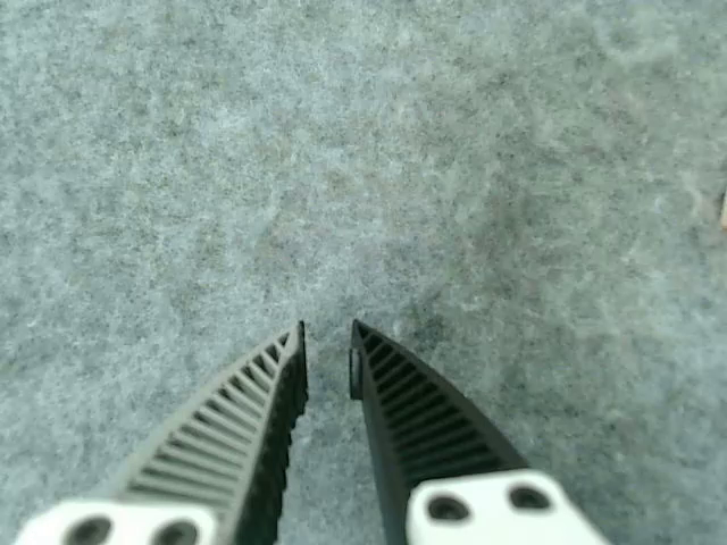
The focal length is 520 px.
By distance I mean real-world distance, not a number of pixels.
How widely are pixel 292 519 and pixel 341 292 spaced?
0.201 feet

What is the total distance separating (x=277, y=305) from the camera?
0.146 metres

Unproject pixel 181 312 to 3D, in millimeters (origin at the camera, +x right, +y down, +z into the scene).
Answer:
(-48, 13, 146)

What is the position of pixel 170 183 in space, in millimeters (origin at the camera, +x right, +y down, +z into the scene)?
(-53, -24, 152)

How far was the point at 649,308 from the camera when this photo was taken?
0.145 m

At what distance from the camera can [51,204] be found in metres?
0.150

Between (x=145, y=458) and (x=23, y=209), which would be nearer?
(x=145, y=458)

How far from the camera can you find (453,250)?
0.149m

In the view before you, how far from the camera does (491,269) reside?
0.148 meters

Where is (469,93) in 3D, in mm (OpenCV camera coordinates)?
(36, -53, 158)

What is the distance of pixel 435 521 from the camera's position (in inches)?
2.89

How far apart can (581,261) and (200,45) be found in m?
0.131

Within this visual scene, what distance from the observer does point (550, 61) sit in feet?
0.527

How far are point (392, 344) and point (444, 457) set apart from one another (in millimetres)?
36

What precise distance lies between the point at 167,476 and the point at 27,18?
0.153 metres

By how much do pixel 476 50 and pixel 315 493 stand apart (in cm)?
13.8

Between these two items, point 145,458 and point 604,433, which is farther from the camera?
point 604,433

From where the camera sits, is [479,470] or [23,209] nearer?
[479,470]

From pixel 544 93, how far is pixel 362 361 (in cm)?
10.3

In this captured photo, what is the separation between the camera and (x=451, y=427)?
93 millimetres

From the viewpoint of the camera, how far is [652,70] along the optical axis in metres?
0.160
